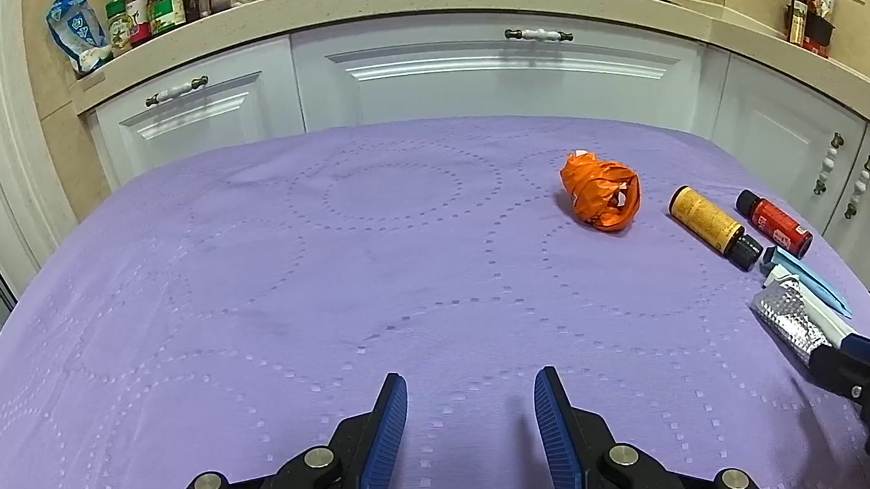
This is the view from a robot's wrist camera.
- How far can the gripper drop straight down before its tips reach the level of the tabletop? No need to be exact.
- About 0.02 m
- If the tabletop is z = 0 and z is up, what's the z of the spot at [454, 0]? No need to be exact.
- About 0.13 m
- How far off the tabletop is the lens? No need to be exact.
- About 0.13 m
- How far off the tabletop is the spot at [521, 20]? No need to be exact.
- About 0.10 m
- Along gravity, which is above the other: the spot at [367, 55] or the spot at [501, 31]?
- The spot at [501, 31]
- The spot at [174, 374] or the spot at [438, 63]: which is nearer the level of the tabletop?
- The spot at [174, 374]
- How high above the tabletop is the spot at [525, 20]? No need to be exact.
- About 0.10 m
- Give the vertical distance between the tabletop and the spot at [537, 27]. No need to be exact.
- About 0.08 m
